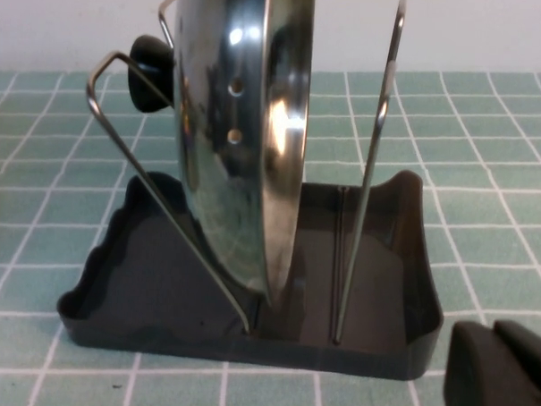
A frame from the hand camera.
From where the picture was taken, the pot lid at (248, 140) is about 20.0cm away.
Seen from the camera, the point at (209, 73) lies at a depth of 19.2cm.
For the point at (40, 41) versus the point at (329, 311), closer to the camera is the point at (329, 311).
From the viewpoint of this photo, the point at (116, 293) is 35.6cm away.
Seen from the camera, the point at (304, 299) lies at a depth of 35.5cm.
